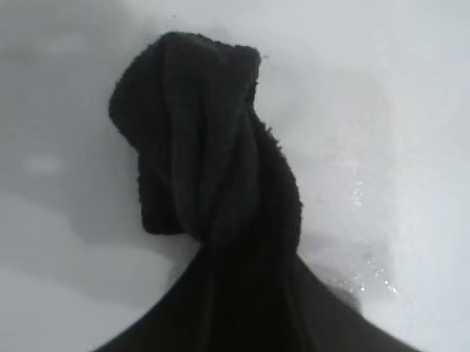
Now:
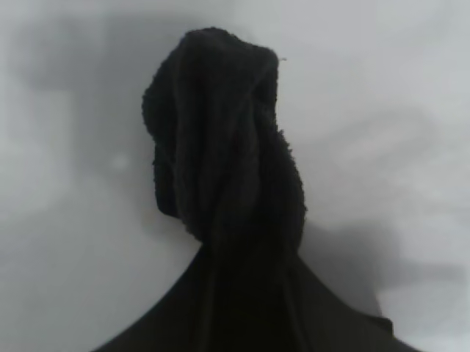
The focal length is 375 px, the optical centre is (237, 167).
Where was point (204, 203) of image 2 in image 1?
moved
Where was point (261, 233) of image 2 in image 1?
moved
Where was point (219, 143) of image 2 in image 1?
moved
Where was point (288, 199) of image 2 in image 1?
moved
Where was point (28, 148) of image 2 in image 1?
out of view
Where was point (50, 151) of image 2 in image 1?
out of view
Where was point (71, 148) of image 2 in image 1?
out of view
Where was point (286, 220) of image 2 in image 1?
moved
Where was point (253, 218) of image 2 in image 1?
moved
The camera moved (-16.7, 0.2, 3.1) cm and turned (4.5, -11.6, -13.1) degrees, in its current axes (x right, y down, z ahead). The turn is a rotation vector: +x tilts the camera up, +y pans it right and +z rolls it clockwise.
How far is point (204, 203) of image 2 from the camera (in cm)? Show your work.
Match in image 1: it moved, so can't triangulate
Depth by eye ≈ 10.9 cm
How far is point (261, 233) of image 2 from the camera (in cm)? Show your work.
Match in image 1: it moved, so can't triangulate
Depth by eye ≈ 10.8 cm
